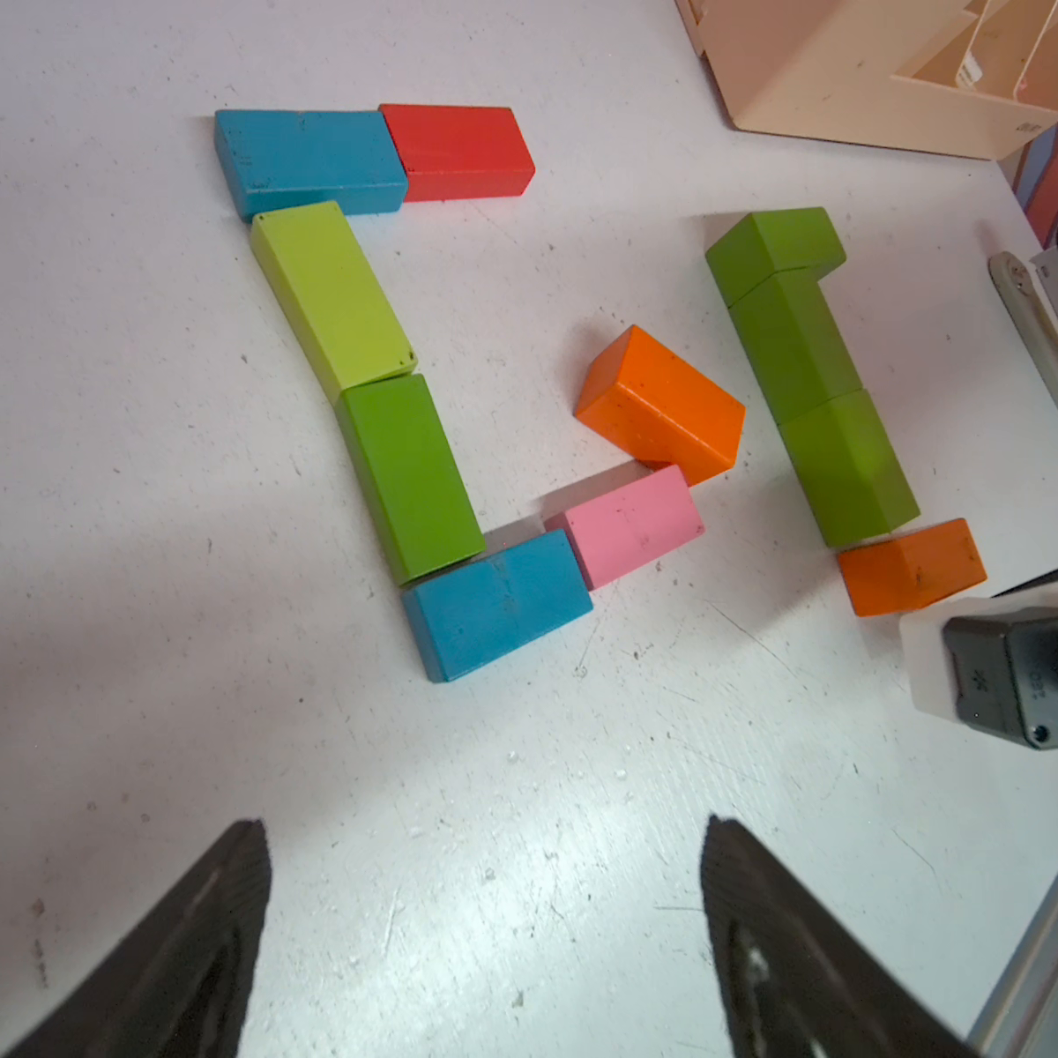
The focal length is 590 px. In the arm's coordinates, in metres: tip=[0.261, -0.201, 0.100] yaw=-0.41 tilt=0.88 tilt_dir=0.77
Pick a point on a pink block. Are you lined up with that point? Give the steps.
Pink block: at (629, 522)
Going straight down, the gripper lands at: (353, 802)
Offset right in the picture ≈ 0.093 m
Offset up in the picture ≈ 0.086 m
Picture right, in the arm's axes = (cos(yaw), sin(yaw)) = (cos(-0.41), sin(-0.41)) = (0.917, -0.399)
Picture up, in the arm's axes = (-sin(yaw), cos(yaw)) = (0.399, 0.917)
Move = offset right · picture right + offset up · picture up = 0.093 · (0.917, -0.399) + 0.086 · (0.399, 0.917) = (0.120, 0.042) m
New position = tip + move = (0.261, -0.201) + (0.120, 0.042) = (0.381, -0.159) m
Length of the move = √(0.120² + 0.042²) = 0.127 m
Lined up (within 0.02 m)? 0.127 ≥ 0.02, so no
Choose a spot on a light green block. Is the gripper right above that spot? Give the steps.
Light green block: at (332, 302)
Going straight down, the gripper lands at: (353, 802)
Offset right in the picture ≈ -0.020 m
Offset up in the picture ≈ 0.142 m
Picture right, in the arm's axes = (cos(yaw), sin(yaw)) = (cos(-0.41), sin(-0.41)) = (0.917, -0.399)
Picture up, in the arm's axes = (-sin(yaw), cos(yaw)) = (0.399, 0.917)
Move = offset right · picture right + offset up · picture up = -0.020 · (0.917, -0.399) + 0.142 · (0.399, 0.917) = (0.038, 0.138) m
New position = tip + move = (0.261, -0.201) + (0.038, 0.138) = (0.299, -0.063) m
Length of the move = √(0.038² + 0.138²) = 0.143 m
Lined up (within 0.02 m)? 0.143 ≥ 0.02, so no
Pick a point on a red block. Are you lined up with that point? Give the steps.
Red block: at (455, 151)
Going straight down, the gripper lands at: (353, 802)
Offset right in the picture ≈ 0.021 m
Offset up in the picture ≈ 0.217 m
Picture right, in the arm's axes = (cos(yaw), sin(yaw)) = (cos(-0.41), sin(-0.41)) = (0.917, -0.399)
Picture up, in the arm's axes = (-sin(yaw), cos(yaw)) = (0.399, 0.917)
Move = offset right · picture right + offset up · picture up = 0.021 · (0.917, -0.399) + 0.217 · (0.399, 0.917) = (0.106, 0.191) m
New position = tip + move = (0.261, -0.201) + (0.106, 0.191) = (0.367, -0.010) m
Length of the move = √(0.106² + 0.191²) = 0.218 m
Lined up (within 0.02 m)? 0.218 ≥ 0.02, so no
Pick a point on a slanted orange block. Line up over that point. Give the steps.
Slanted orange block: at (663, 403)
Going straight down, the gripper lands at: (353, 802)
Offset right in the picture ≈ 0.102 m
Offset up in the picture ≈ 0.127 m
Picture right, in the arm's axes = (cos(yaw), sin(yaw)) = (cos(-0.41), sin(-0.41)) = (0.917, -0.399)
Picture up, in the arm's axes = (-sin(yaw), cos(yaw)) = (0.399, 0.917)
Move = offset right · picture right + offset up · picture up = 0.102 · (0.917, -0.399) + 0.127 · (0.399, 0.917) = (0.144, 0.076) m
New position = tip + move = (0.261, -0.201) + (0.144, 0.076) = (0.405, -0.125) m
Length of the move = √(0.144² + 0.076²) = 0.163 m
Lined up to begin with (within 0.02 m)? 0.163 ≥ 0.02, so no
